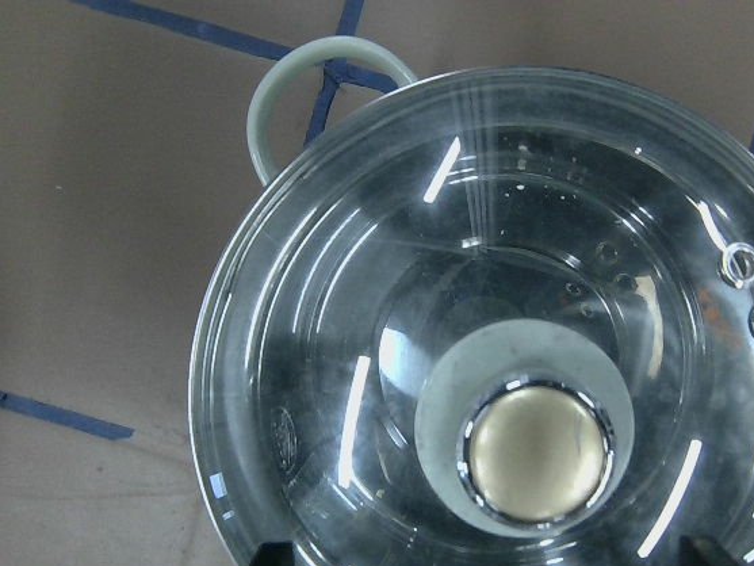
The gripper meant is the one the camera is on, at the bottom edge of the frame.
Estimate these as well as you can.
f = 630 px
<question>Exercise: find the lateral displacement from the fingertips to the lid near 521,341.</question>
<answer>13 millimetres to the right.</answer>
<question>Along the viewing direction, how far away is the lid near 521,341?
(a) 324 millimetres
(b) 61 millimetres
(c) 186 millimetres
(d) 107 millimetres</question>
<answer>(c)</answer>
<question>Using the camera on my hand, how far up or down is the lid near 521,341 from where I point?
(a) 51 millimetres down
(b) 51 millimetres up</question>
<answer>(b)</answer>
